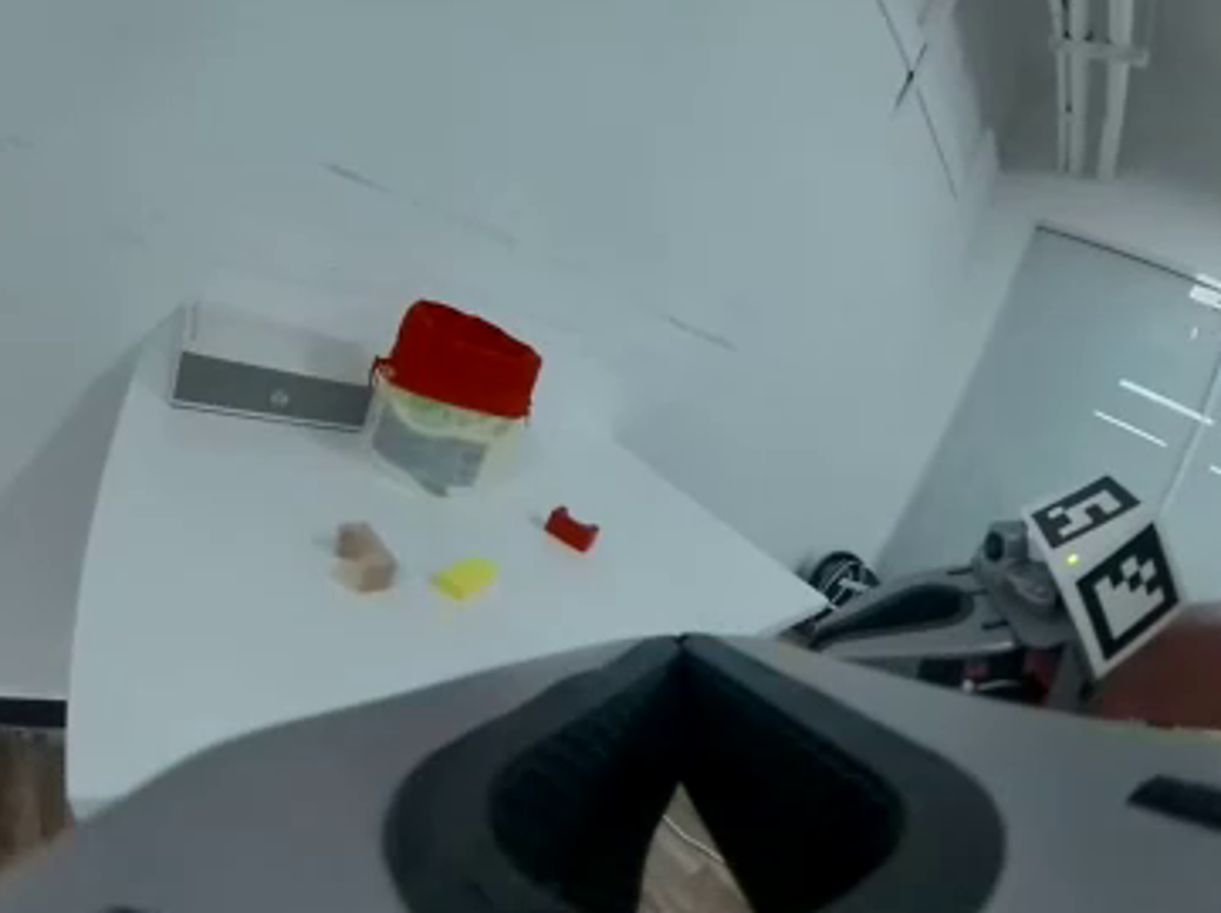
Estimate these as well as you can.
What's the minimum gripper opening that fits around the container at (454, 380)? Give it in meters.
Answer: 0.181 m
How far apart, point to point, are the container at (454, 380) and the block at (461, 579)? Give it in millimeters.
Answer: 216 mm
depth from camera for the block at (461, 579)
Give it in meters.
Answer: 0.432 m
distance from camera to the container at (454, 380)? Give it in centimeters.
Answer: 53.1 cm
